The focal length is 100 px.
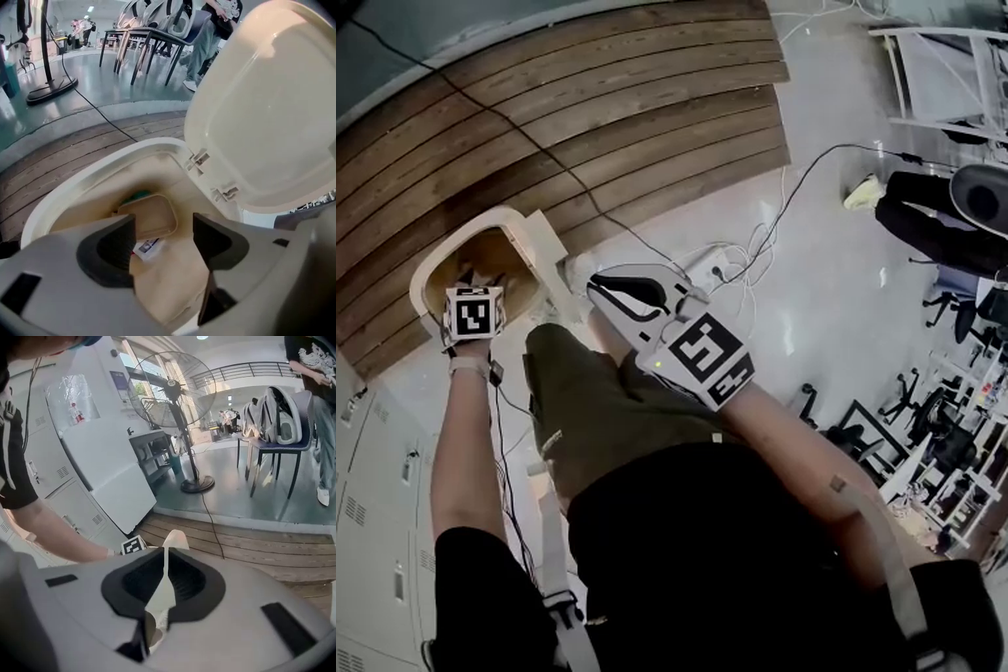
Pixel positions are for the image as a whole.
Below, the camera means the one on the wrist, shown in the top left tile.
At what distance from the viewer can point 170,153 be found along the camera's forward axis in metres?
0.153

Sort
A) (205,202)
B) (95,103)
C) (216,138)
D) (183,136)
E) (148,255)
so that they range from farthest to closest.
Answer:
1. (183,136)
2. (95,103)
3. (148,255)
4. (205,202)
5. (216,138)

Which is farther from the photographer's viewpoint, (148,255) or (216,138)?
(148,255)

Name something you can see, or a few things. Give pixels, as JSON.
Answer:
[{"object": "beige liner", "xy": [167, 283]}, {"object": "tan container", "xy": [157, 214]}, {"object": "cream lid", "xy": [279, 112]}, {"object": "open trash bin", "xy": [72, 191]}]

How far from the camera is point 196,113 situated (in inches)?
4.44

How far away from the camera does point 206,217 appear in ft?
0.254

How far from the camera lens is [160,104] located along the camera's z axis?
2.030ft

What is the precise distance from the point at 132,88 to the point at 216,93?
0.723 meters

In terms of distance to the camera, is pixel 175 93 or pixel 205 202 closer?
pixel 205 202

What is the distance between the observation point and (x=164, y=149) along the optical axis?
0.144 meters

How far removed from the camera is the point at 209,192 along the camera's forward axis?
14.4 cm

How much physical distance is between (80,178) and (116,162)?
4.0cm

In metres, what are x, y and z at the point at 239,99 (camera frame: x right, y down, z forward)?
(0.083, -0.079, 0.087)

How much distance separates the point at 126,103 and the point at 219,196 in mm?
594

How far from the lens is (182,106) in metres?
0.770

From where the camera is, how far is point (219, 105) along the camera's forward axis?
0.101 meters

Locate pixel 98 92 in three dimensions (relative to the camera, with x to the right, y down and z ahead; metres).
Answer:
(-0.414, -0.457, 0.424)

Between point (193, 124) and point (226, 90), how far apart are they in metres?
0.058
